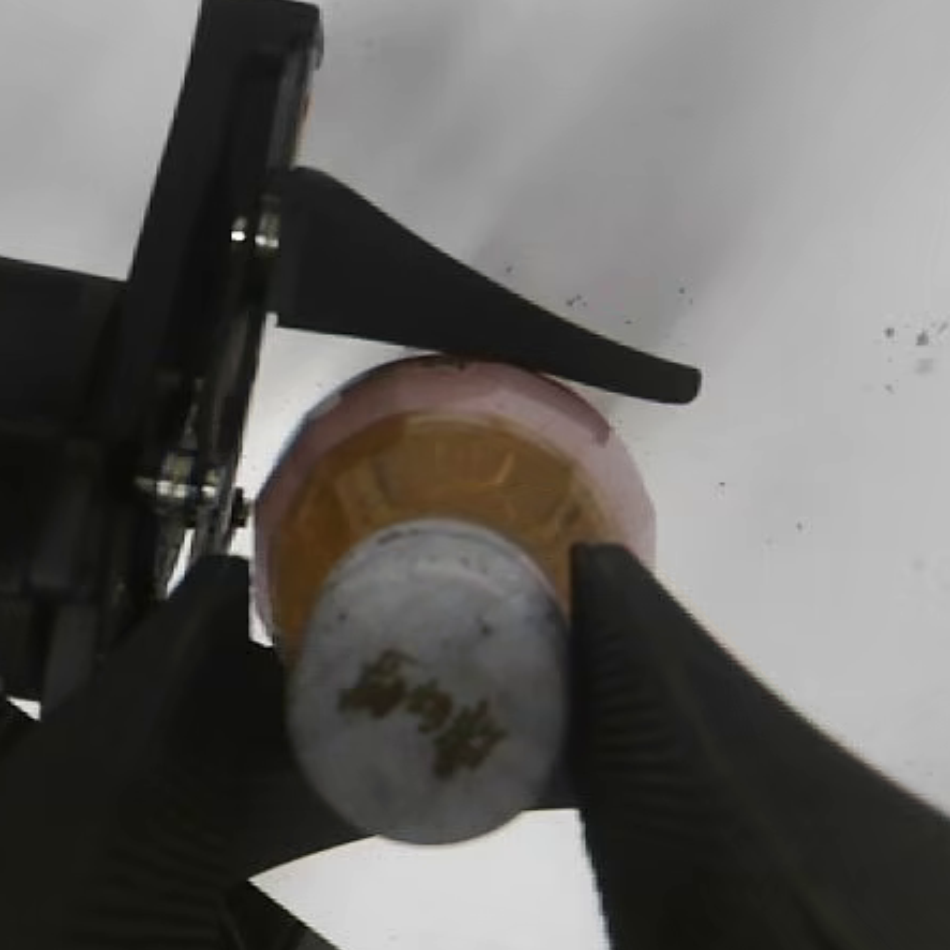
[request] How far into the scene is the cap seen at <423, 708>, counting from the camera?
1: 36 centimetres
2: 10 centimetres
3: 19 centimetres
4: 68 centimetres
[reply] 2
